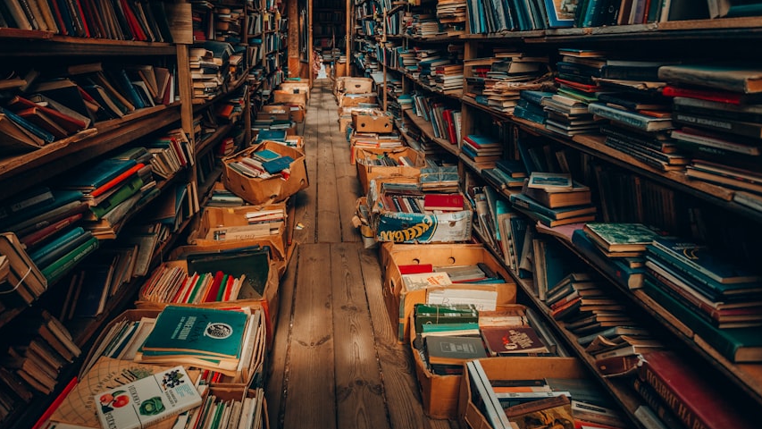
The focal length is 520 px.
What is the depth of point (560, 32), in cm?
134.0
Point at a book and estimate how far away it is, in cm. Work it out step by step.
Pixel: (197, 332)
Edges: (146, 337), (244, 330)
Size in the image = √((244 − 146)² + (337 − 330)²) = 98 px
Physical size ≈ 24.2 cm
Distance = focal length × physical size / size in the image = 520 × 24.2 / 98 = 128.4 cm
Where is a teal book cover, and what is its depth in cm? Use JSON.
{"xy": [703, 262], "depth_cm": 95.9}
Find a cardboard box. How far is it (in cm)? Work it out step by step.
Pixel: (216, 387)
Edges: (102, 332), (264, 374)
Size in the image = √((264 − 102)² + (374 − 332)²) = 167 px
Physical size ≈ 39.0 cm
Distance = focal length × physical size / size in the image = 520 × 39.0 / 167 = 121.4 cm
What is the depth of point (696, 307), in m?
0.94
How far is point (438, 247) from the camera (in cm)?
182.9
